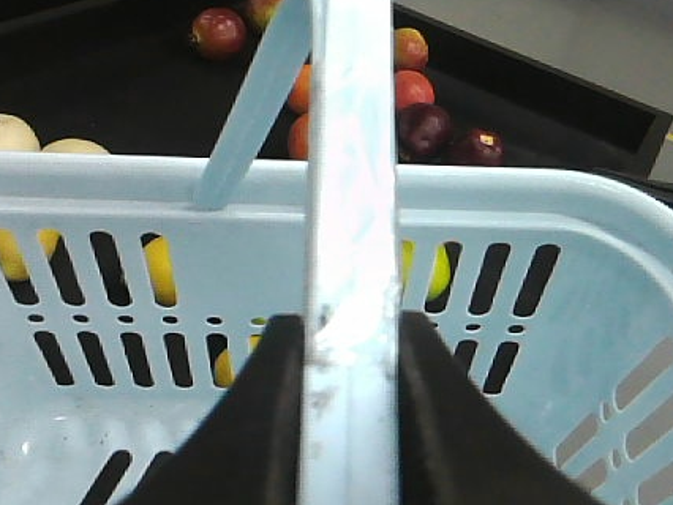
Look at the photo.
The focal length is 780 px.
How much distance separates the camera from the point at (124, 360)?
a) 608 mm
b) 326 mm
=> b) 326 mm
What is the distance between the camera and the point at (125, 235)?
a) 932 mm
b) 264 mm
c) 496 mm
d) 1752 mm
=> b) 264 mm
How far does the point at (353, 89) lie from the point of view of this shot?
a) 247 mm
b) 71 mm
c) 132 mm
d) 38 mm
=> c) 132 mm
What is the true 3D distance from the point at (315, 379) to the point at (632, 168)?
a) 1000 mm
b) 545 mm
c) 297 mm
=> a) 1000 mm
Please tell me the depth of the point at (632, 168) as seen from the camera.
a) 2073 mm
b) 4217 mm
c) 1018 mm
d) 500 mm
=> c) 1018 mm
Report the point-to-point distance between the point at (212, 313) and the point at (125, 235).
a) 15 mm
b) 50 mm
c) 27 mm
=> b) 50 mm
